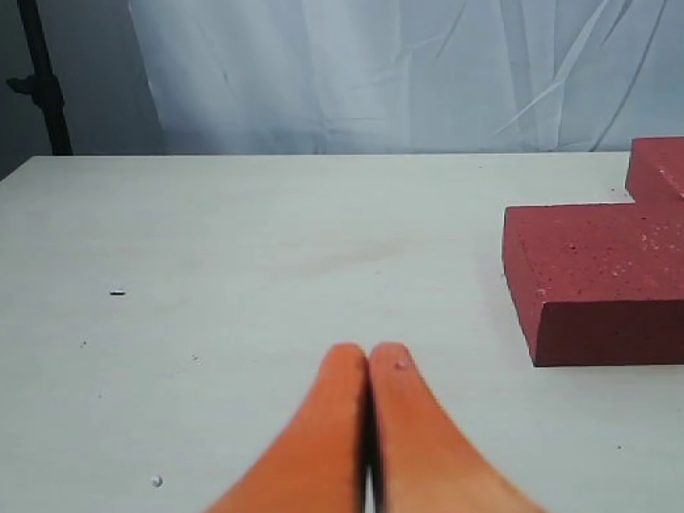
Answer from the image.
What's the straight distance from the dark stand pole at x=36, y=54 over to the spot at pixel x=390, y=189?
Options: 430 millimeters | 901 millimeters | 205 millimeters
430 millimeters

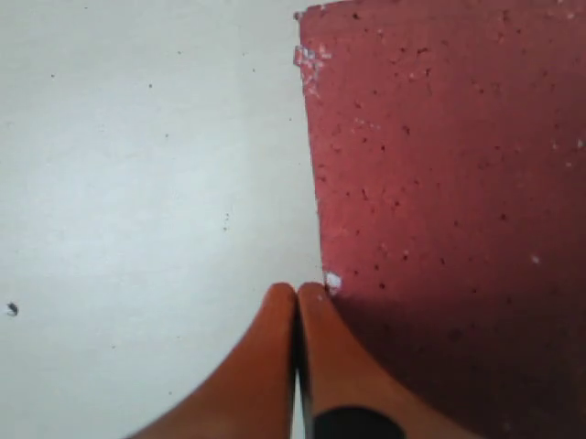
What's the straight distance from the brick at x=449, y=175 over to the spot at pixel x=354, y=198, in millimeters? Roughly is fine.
24 millimeters

